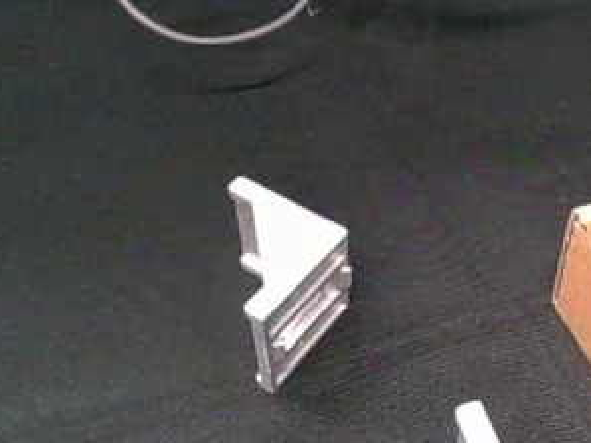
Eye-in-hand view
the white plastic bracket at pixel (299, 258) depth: 21 cm
